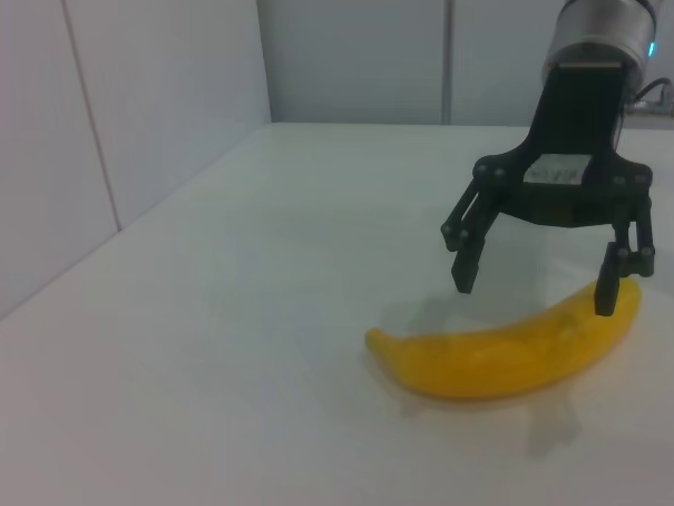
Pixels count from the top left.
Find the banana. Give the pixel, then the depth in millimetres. (499, 361), 381 mm
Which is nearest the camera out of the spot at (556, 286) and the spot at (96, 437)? That's the spot at (96, 437).
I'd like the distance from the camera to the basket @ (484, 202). This photo doesn't show any basket.
